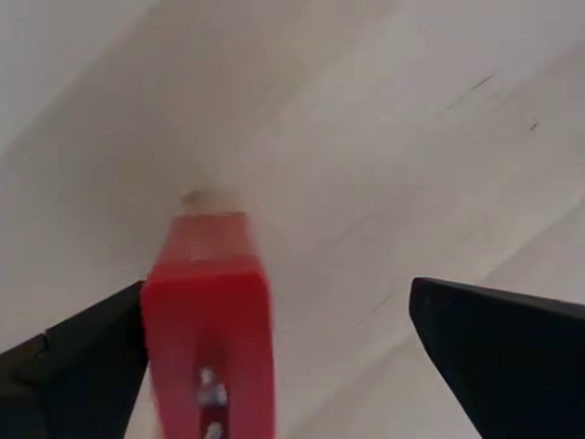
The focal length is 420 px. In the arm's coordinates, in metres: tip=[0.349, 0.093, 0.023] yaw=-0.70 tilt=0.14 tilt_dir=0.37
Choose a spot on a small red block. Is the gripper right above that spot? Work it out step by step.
Small red block: pixel (207, 334)
Spot straight below the gripper: (273, 253)
Offset right in the image ≈ -0.021 m
Offset up in the image ≈ 0.003 m
Image right, in the arm's axes = (cos(yaw), sin(yaw)) = (cos(-0.70), sin(-0.70)) = (0.765, -0.644)
Image up, in the arm's axes = (-sin(yaw), cos(yaw)) = (0.644, 0.765)
Move = offset right · image right + offset up · image up = -0.021 · (0.765, -0.644) + 0.003 · (0.644, 0.765) = (-0.014, 0.016) m
Goal = tip + move = (0.349, 0.093) + (-0.014, 0.016) = (0.335, 0.109) m
Distance to move = √((-0.014)² + 0.016²) = 0.021 m
Lined up (within 0.02 m)? 0.021 ≥ 0.02, so no
